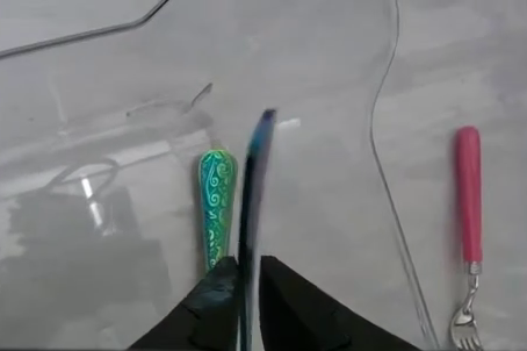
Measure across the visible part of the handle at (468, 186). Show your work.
Actual size ~ 9.7 cm
Edges: (467, 127), (470, 264)
Apparent size = sqrt((470 - 467)**2 + (264 - 127)**2) = 137 px
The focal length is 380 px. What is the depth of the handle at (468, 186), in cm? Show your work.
Depth = focal length * actual size / apparent size = 380 * 9.7 / 137 = 26.9 cm
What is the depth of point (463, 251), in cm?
26.3
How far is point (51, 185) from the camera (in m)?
0.164
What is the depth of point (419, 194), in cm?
25.2
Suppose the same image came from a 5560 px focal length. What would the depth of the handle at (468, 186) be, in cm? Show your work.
Depth = focal length * actual size / apparent size = 5560 * 9.7 / 137 = 393.7 cm
